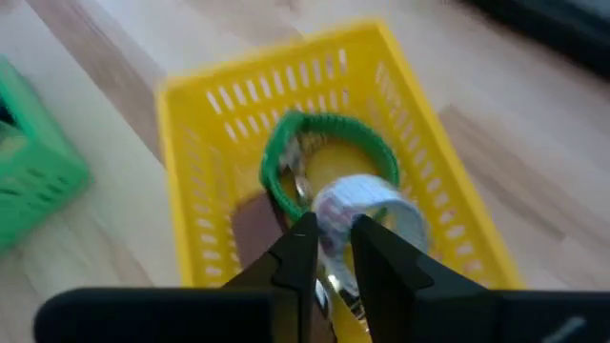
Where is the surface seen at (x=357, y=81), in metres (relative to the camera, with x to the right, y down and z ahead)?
(0.030, -0.051, 0.174)

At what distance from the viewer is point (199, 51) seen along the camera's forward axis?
0.743ft

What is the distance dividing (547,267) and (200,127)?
0.628ft

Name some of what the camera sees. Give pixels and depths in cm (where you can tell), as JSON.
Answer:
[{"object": "yellow tray", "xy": [191, 143], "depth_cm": 15.1}, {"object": "watch", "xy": [367, 214]}]

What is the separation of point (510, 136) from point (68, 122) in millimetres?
290

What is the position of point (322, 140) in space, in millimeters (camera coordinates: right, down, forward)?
(10, -18, 178)

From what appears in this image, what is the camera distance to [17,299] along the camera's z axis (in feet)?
0.58

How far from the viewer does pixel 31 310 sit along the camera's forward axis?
0.567 feet

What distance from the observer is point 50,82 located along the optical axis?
0.23 m

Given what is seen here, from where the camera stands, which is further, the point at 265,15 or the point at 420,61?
the point at 265,15

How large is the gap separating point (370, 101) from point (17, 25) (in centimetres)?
30.1

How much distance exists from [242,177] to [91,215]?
0.10 m

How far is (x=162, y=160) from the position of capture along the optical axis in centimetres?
19.7

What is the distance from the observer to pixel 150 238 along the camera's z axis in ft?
0.59

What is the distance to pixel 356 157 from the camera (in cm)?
17.9

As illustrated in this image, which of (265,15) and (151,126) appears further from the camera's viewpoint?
(265,15)

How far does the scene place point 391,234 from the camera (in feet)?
0.28

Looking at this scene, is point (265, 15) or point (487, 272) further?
point (265, 15)
